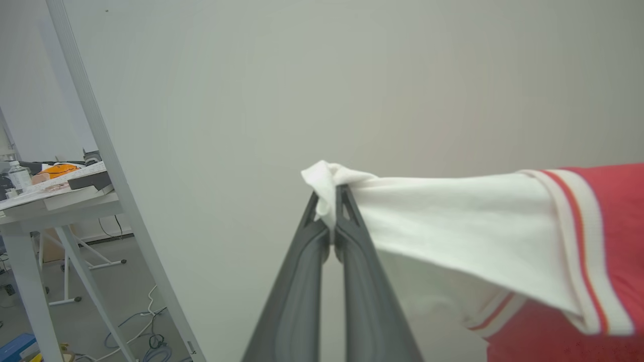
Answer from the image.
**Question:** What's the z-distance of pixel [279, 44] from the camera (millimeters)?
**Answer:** around 341 millimeters

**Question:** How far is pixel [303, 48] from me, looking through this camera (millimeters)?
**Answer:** around 344 millimeters

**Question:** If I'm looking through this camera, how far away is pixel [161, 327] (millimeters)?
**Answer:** around 1065 millimeters

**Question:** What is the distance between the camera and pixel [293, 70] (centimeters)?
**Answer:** around 35.2 centimeters

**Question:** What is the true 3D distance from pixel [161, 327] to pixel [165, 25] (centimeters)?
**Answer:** around 126.8 centimeters

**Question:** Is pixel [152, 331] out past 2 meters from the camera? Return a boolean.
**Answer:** false

